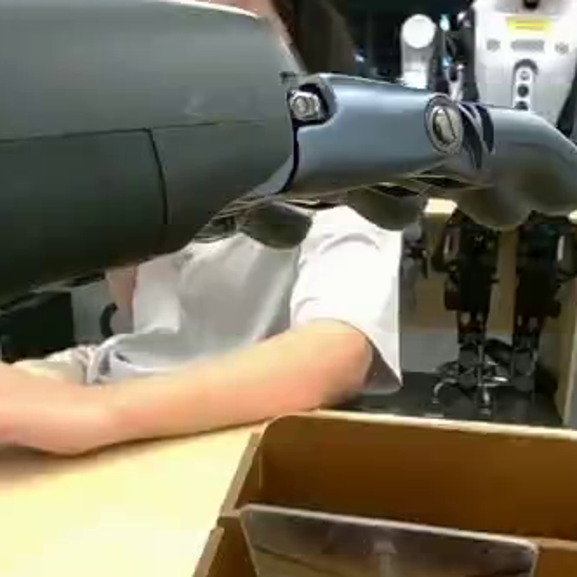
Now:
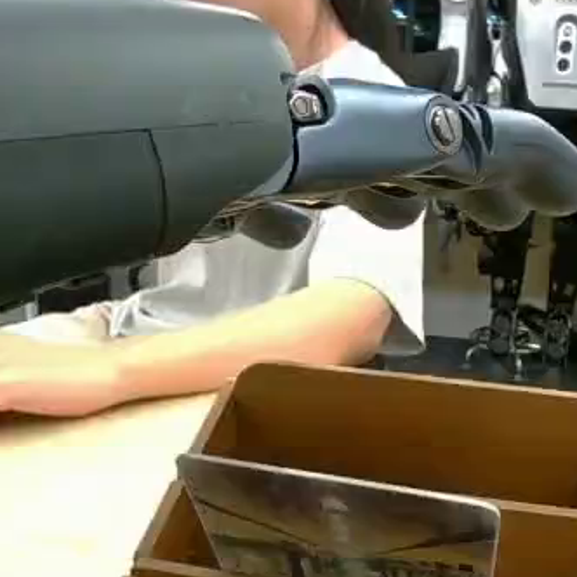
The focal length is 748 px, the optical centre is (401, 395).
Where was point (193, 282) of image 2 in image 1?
[169, 327]
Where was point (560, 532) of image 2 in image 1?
out of view
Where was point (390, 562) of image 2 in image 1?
out of view
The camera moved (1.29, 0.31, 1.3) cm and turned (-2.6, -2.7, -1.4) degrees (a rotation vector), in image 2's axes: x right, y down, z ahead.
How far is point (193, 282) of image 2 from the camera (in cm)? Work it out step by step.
Match in image 1: (169, 327)
Lens distortion: small
Corrected for the turn = (169, 327) rotated by (2.6, 2.7, 1.4) degrees = (208, 289)
Shift in x = 208 - 193 = 15 px
Pixels from centre = 208 - 401 = -193 px
Depth = (focal length * move right - pixels from centre * move ahead) / shift = (748 * 1.29 - (-193) * 1.3) / 15 = (964.92 - (-250.9)) / 15 = 1215.82 / 15 = 81.1 cm
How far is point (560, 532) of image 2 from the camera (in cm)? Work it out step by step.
Match in image 1: out of view, so can't triangulate
Estimated depth: about 14.2 cm
